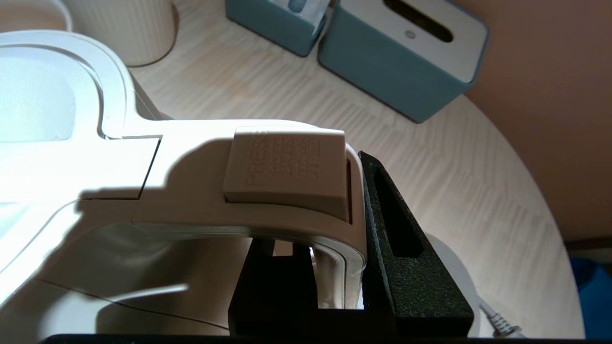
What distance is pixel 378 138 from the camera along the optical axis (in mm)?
386

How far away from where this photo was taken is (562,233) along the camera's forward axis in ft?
2.100

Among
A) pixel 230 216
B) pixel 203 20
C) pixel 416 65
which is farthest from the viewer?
pixel 203 20

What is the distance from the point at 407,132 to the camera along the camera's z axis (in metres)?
0.400

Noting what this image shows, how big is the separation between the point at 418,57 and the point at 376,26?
0.054m

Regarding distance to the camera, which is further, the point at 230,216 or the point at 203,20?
the point at 203,20

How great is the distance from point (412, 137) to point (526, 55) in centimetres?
18.3

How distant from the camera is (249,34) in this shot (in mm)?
398

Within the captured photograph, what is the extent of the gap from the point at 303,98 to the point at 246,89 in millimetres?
70

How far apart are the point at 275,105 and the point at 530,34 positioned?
1.069ft

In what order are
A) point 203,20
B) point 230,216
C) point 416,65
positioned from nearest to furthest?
1. point 230,216
2. point 416,65
3. point 203,20

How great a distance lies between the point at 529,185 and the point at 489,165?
6.4 centimetres

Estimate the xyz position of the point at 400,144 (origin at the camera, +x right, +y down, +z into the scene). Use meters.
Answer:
(0.119, -0.037, 0.391)

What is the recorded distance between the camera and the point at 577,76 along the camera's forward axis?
0.391 m

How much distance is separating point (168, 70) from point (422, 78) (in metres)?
0.287

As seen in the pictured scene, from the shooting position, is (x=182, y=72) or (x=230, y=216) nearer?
(x=230, y=216)

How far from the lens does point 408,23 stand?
336 mm

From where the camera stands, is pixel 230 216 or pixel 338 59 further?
pixel 338 59

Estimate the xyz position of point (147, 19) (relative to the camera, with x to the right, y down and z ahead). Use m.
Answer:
(-0.153, -0.148, 0.296)

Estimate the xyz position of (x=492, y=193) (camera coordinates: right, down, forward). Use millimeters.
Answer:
(241, 26, 396)

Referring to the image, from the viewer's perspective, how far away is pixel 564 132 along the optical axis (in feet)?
1.516

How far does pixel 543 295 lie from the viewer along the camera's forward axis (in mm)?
356

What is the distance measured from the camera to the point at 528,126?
481 millimetres
